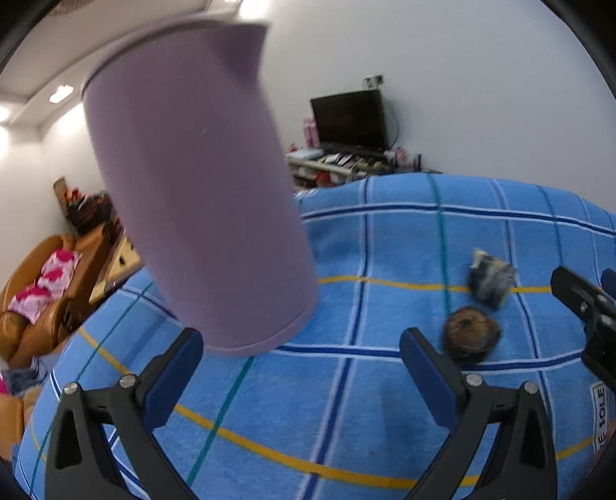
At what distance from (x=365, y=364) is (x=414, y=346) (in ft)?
0.20

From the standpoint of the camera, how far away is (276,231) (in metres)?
0.15

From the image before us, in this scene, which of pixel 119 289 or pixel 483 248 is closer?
pixel 483 248

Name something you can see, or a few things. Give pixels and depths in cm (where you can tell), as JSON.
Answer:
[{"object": "orange sofa", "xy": [32, 293]}, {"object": "blue checked cloth", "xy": [385, 424], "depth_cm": 10.5}, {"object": "tall purple container", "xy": [199, 192], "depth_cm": 10.9}, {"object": "round brown fruit", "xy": [472, 333], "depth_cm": 11.6}]

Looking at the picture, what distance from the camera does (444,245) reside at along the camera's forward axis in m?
0.20

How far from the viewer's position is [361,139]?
1.59m

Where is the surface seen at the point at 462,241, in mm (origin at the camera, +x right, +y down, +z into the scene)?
(148, -10, 192)

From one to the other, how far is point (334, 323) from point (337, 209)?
125 mm

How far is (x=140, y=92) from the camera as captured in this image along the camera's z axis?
0.237 ft

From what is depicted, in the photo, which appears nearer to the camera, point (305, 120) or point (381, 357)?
point (381, 357)

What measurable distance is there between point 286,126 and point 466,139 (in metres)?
2.15

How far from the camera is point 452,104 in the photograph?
0.98 metres

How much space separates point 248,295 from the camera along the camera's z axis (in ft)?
0.48

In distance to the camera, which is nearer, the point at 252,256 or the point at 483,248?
the point at 252,256

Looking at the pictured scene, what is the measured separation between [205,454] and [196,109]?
0.20 metres

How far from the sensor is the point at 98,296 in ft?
3.04

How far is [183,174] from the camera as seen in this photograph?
102 mm

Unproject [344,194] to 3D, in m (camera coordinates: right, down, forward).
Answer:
(0.041, -0.061, 0.255)
